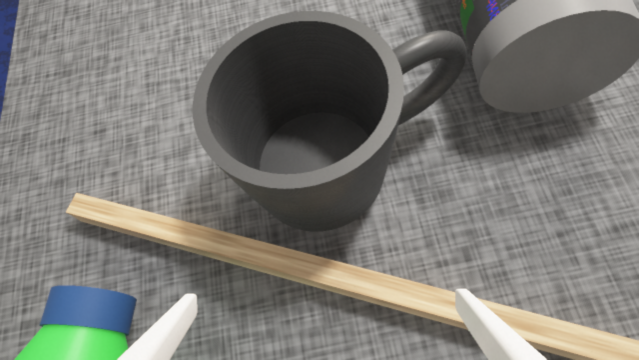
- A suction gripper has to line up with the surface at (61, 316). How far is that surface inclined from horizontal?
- 1 deg
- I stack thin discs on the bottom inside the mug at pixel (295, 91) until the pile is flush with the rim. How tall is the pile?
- 5.2 centimetres
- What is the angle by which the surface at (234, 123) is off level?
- 84 deg
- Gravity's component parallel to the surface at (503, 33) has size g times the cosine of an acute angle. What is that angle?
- 37 deg
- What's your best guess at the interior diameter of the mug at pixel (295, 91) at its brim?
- 6.3 centimetres
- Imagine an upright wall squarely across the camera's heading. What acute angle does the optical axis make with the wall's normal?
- 63 deg
